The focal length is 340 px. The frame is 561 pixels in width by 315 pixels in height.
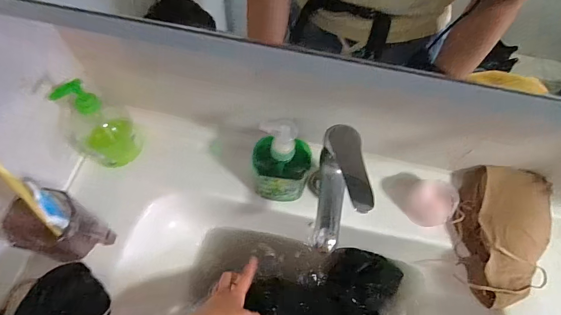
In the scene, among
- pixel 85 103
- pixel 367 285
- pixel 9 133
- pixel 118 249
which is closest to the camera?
pixel 9 133

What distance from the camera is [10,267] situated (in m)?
0.444

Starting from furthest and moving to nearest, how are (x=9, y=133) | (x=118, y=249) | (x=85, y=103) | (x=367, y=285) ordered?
(x=367, y=285)
(x=118, y=249)
(x=85, y=103)
(x=9, y=133)

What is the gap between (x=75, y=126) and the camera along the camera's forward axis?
1.667ft

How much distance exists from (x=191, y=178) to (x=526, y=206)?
0.516m

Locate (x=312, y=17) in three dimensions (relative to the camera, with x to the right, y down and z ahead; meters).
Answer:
(0.059, -0.258, 0.618)

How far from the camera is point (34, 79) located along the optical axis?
0.427 meters

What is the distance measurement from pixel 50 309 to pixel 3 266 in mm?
90

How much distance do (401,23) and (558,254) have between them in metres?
0.442

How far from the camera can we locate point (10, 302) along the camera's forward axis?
1.489 feet

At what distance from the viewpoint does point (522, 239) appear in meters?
0.463

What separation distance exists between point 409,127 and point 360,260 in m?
0.239

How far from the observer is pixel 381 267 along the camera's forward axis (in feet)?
1.890

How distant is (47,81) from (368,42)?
1.637ft

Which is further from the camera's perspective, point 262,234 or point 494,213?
point 262,234

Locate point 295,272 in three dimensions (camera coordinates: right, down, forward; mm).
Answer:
(26, 201, 584)

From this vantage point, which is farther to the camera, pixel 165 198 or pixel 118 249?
pixel 165 198

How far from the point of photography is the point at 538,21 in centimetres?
133.0

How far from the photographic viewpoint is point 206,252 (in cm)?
58.3

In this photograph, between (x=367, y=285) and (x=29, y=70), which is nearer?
(x=29, y=70)

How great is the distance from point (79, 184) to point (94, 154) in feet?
0.185

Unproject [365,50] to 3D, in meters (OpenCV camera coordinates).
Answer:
(0.153, -0.191, 0.600)

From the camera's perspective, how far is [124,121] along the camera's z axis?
1.709 feet
